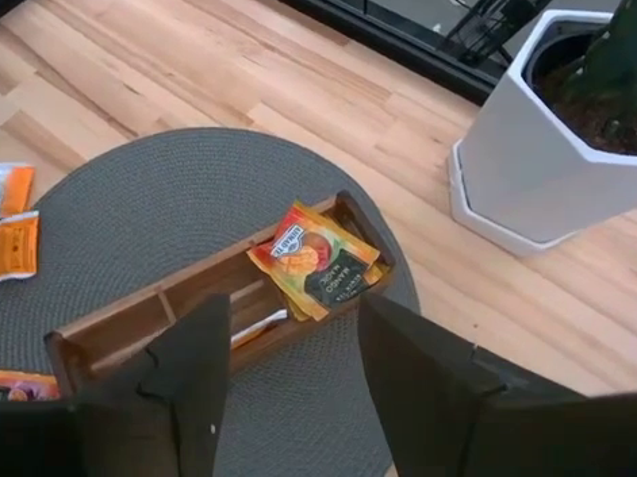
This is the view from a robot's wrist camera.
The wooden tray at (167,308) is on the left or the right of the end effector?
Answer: Left.
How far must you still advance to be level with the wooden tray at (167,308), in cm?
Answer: Approx. 18.5 cm.
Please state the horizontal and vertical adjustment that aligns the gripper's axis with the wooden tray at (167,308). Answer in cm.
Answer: Left: 7.7 cm, down: 10.6 cm.
